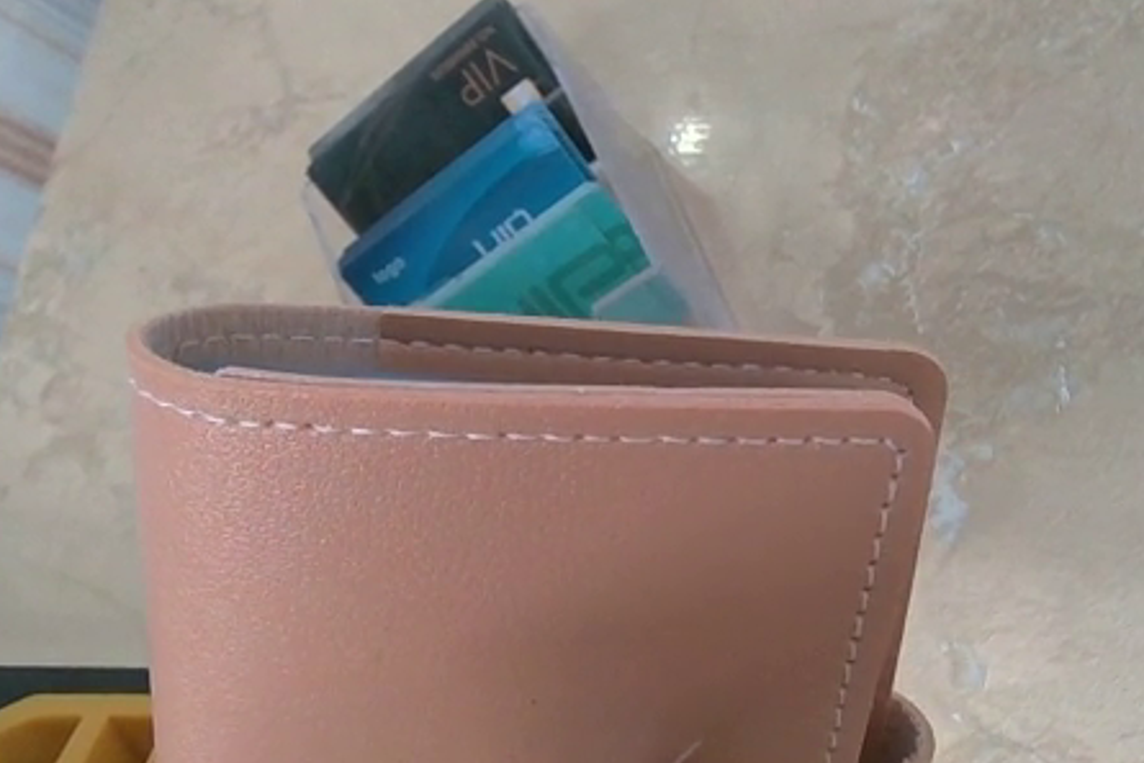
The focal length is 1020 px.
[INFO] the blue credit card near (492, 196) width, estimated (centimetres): 3
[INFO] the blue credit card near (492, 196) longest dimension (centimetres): 9
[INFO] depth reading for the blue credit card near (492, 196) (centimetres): 32
